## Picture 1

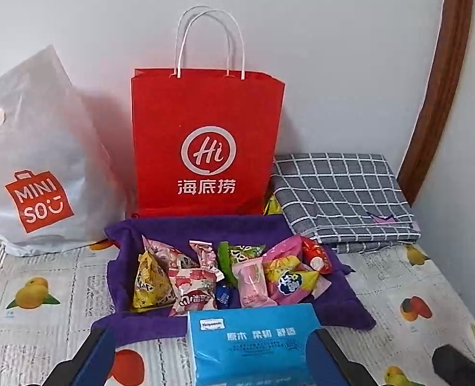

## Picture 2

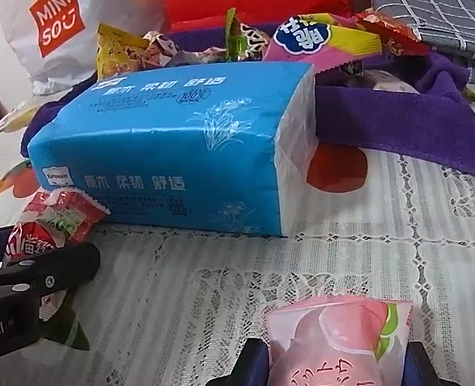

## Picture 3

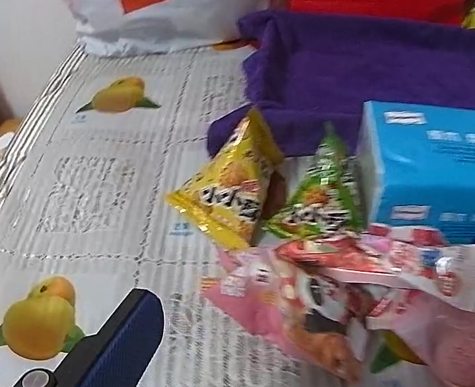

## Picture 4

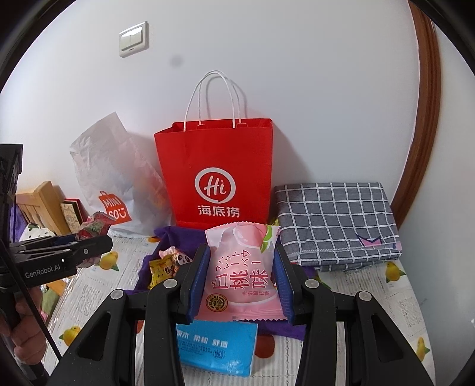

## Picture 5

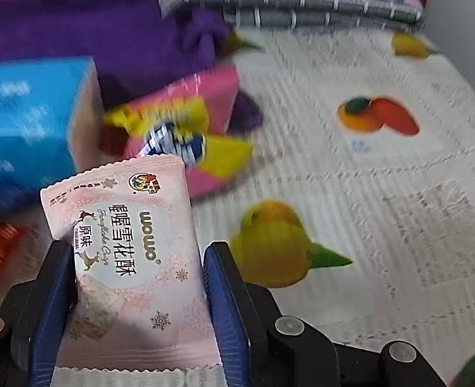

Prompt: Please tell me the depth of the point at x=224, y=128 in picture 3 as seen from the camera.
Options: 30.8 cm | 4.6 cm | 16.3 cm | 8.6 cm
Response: 30.8 cm

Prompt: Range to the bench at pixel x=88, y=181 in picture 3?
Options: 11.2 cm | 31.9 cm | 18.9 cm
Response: 31.9 cm

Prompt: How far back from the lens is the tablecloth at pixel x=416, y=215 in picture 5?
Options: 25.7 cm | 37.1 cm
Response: 25.7 cm

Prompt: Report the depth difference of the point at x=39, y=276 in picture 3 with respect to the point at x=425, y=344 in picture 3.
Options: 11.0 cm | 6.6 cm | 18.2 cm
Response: 6.6 cm

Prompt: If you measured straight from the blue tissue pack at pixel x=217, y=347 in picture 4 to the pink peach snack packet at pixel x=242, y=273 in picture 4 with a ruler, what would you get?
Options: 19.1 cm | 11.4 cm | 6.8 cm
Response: 19.1 cm

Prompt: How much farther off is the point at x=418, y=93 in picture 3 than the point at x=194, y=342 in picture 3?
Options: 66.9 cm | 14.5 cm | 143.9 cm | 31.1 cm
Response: 14.5 cm

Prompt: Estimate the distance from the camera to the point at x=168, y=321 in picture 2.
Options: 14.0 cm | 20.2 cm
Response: 14.0 cm

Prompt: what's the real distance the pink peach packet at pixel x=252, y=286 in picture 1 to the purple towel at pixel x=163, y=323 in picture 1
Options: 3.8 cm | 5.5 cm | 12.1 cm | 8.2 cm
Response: 12.1 cm

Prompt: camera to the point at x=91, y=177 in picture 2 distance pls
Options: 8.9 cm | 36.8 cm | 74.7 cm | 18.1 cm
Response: 18.1 cm

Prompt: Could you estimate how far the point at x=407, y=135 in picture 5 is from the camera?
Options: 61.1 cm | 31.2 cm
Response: 31.2 cm

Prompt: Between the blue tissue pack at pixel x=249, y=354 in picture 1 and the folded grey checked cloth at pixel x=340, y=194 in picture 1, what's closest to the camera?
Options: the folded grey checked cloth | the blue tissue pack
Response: the blue tissue pack

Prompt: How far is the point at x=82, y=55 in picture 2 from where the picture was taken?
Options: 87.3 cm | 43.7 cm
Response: 43.7 cm

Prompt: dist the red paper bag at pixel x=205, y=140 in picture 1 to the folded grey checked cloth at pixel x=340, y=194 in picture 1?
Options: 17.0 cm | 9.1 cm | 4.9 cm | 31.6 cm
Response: 31.6 cm

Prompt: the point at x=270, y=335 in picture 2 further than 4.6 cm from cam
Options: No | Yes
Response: Yes

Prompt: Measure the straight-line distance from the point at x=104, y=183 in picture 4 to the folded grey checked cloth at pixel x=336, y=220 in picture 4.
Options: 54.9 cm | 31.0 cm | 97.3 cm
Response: 54.9 cm

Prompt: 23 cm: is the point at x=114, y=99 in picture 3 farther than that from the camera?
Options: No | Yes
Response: Yes

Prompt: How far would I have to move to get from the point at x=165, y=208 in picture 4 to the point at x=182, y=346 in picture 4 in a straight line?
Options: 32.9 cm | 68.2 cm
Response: 32.9 cm

